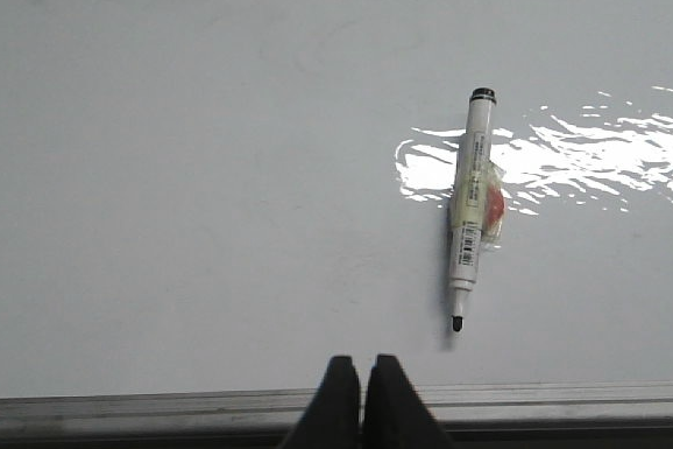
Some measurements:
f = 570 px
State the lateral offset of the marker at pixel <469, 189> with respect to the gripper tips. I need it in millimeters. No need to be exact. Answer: 61 mm right
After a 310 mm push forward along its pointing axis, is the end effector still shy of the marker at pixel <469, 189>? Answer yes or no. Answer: no
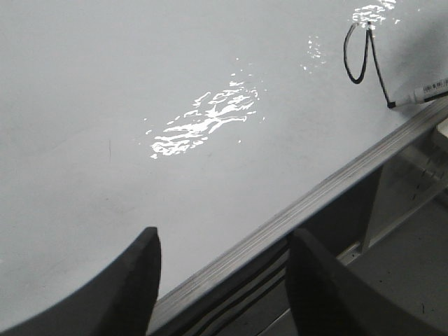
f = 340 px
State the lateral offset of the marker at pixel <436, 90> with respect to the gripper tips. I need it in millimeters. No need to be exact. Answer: 181 mm right
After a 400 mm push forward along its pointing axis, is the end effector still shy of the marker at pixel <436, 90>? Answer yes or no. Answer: no
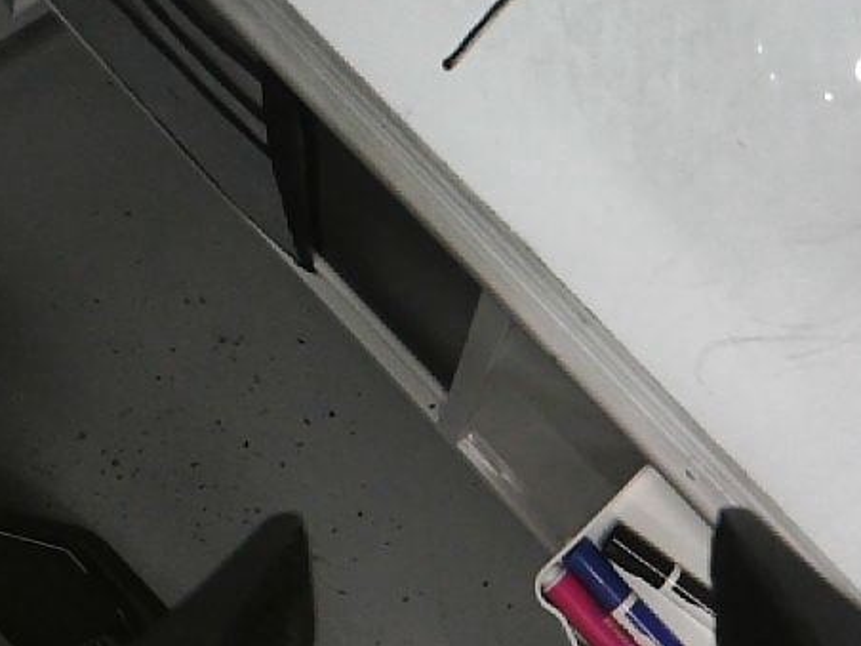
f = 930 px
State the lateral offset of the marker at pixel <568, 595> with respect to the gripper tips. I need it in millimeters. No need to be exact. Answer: 25 mm right
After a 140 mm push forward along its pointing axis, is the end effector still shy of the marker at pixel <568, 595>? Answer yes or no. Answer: yes
